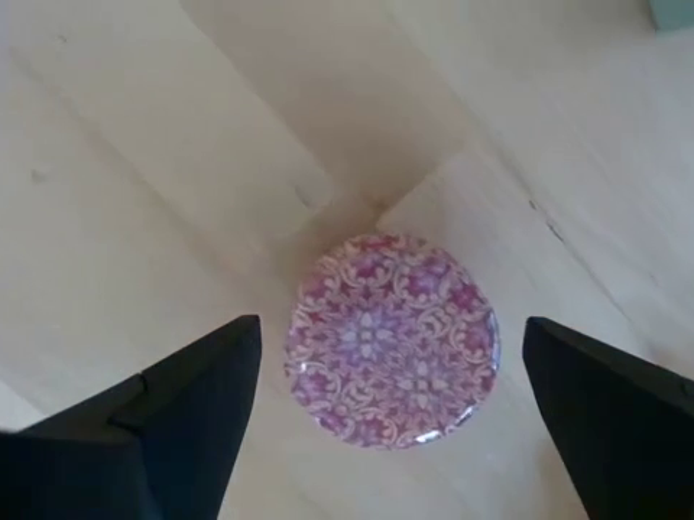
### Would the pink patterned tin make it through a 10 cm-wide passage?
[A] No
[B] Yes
[B]

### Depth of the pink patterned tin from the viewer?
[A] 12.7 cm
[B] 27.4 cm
[A]

